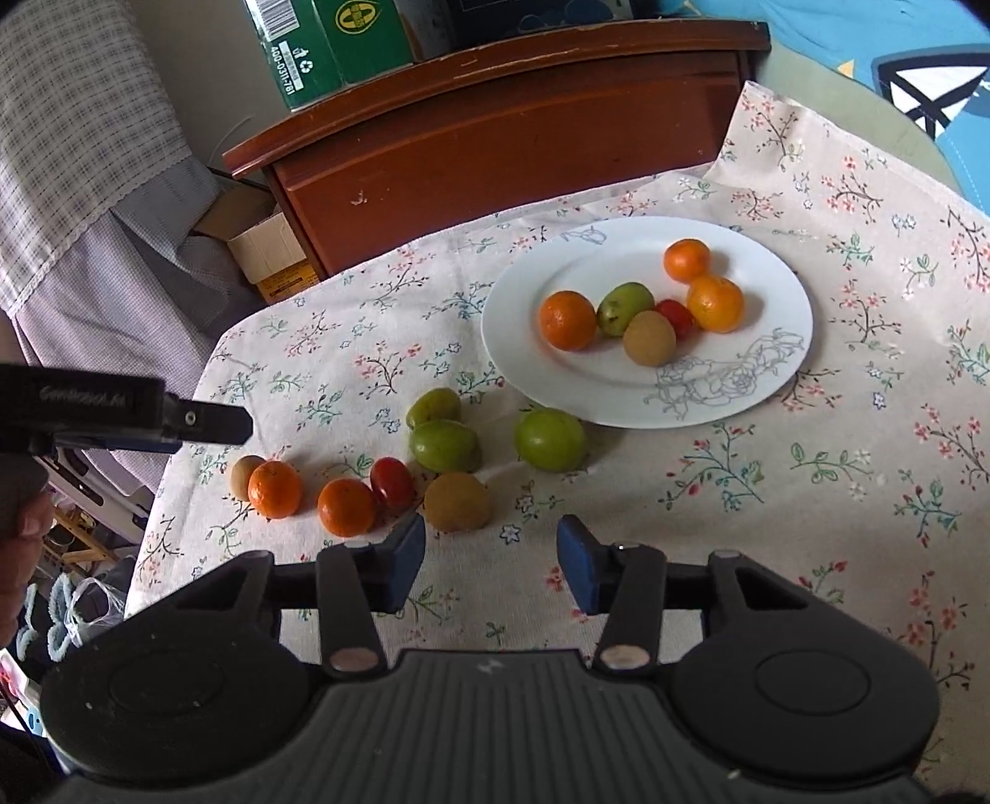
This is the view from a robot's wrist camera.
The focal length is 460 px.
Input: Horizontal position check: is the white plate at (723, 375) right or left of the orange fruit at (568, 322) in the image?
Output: right
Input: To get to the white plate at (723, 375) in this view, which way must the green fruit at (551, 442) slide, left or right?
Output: right
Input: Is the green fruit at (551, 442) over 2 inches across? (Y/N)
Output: N
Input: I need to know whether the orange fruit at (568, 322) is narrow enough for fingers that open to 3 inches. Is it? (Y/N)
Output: Y
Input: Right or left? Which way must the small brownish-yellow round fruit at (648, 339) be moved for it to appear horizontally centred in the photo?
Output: left
